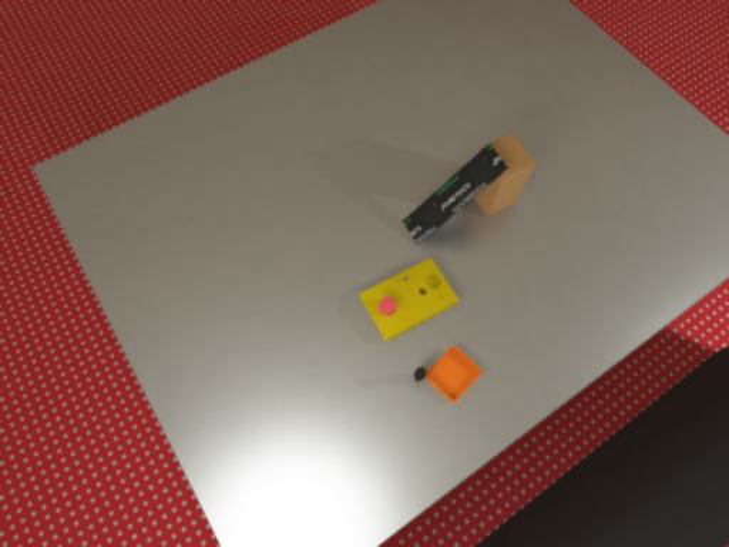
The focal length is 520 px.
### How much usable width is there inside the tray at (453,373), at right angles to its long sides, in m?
0.069 m

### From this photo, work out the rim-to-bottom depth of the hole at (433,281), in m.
0.008 m

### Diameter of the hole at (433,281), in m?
0.031 m

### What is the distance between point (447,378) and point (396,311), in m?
0.159 m

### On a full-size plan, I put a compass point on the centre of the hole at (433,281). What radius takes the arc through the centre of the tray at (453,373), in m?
0.185 m

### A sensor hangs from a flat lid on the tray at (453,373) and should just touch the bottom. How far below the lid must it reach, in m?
0.012 m

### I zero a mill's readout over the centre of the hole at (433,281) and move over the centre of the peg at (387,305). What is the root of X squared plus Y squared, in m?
0.109 m

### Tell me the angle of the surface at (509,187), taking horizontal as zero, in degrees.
90 degrees

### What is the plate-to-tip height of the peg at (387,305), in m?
0.016 m

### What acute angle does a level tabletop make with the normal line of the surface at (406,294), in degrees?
90 degrees

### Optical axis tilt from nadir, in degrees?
24 degrees

